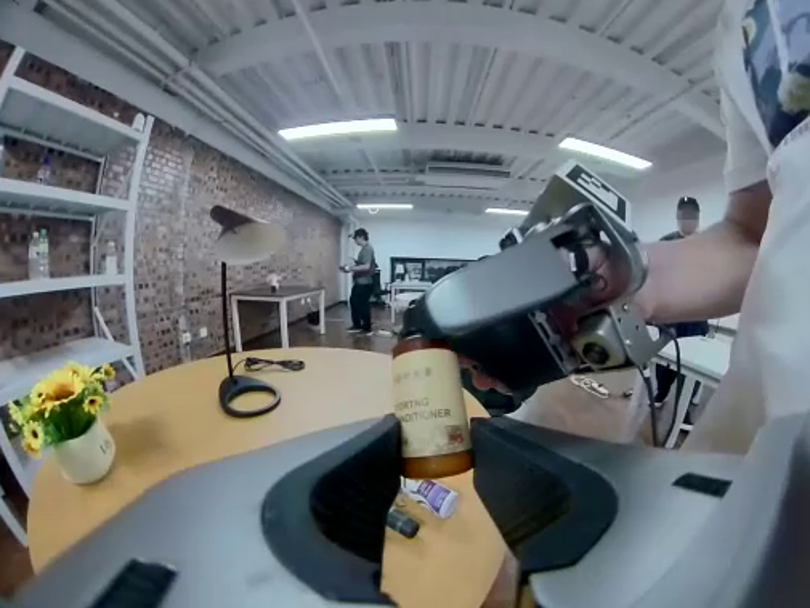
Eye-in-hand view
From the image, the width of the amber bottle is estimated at 3.0 cm.
